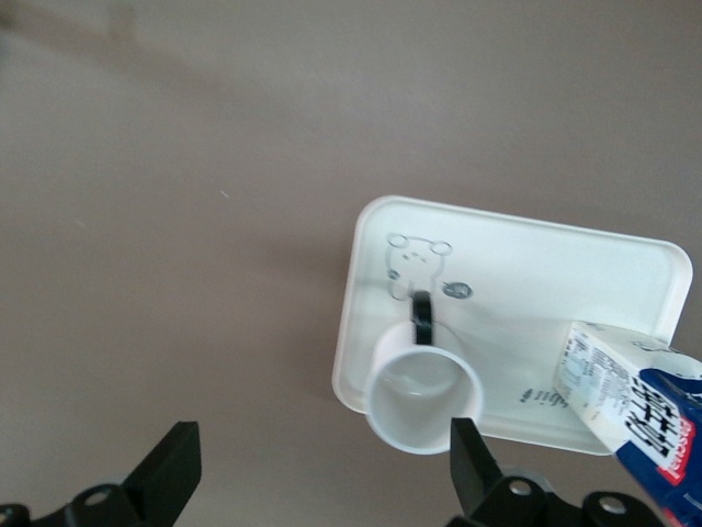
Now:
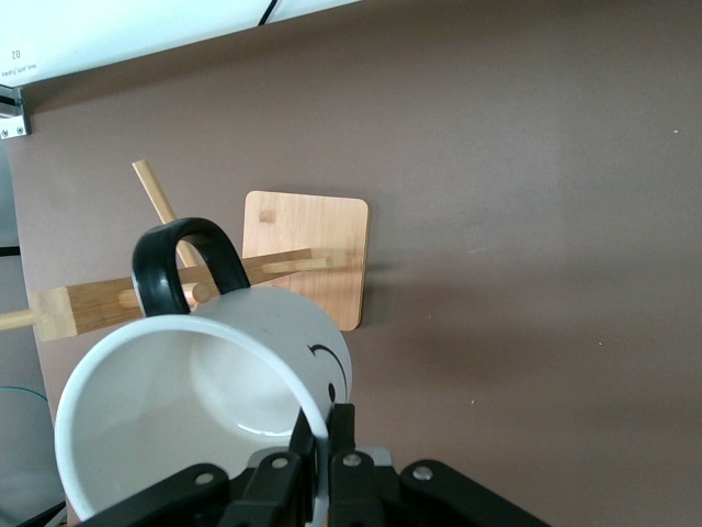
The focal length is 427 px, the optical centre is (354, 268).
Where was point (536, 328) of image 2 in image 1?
[164, 159]
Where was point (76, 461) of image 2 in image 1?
moved
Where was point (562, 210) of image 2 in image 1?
[222, 25]
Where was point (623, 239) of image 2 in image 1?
[275, 83]
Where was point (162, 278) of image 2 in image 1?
moved
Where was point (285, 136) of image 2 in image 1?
out of view
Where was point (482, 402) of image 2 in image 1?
[90, 227]
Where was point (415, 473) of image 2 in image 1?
on the gripper
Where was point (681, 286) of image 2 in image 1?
[315, 154]
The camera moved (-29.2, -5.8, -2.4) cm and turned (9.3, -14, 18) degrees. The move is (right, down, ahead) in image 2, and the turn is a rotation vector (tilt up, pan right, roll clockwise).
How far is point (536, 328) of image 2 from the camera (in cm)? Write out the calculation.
Same point in image 1: (164, 159)
Lens distortion: small
Corrected for the turn = (164, 159) rotated by (-9.3, 14, -18) degrees = (268, 277)
Disparity in x = 268 − 536 = -268 px
Pixels from centre = 268 − 354 = -86 px
Depth = (focal length × move right − pixels from centre × move ahead) ÷ disparity = (427 × (-29.2) − (-86) × (-2.4)) ÷ (-268) = (-12468.4 − 206.4) ÷ (-268) = -12674.8 ÷ (-268) = 47.3 cm
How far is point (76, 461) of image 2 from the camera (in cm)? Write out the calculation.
Same point in image 1: it moved, so can't triangulate
Depth by eye ≈ 14.4 cm
